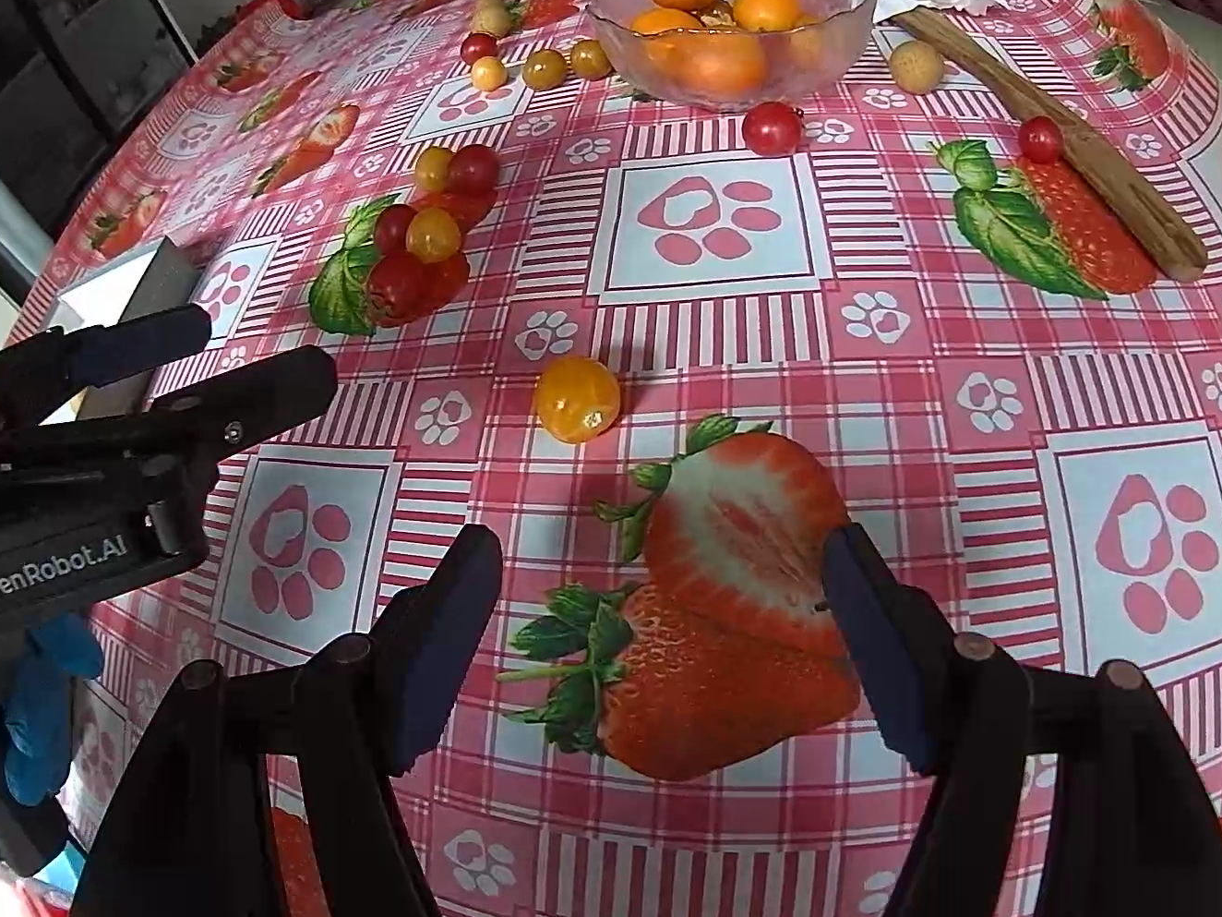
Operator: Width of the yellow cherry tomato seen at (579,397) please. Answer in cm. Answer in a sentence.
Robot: The yellow cherry tomato seen at (579,397) is approximately 2.2 centimetres in width.
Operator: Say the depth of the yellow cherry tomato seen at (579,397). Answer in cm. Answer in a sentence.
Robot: The depth of the yellow cherry tomato seen at (579,397) is 13.9 centimetres.
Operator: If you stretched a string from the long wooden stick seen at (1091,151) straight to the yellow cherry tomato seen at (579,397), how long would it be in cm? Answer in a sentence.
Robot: The long wooden stick seen at (1091,151) and the yellow cherry tomato seen at (579,397) sit about 21.7 centimetres from each other.
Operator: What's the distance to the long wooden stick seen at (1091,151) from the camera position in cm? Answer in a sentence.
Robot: The camera is separated from the long wooden stick seen at (1091,151) by 16.3 centimetres.
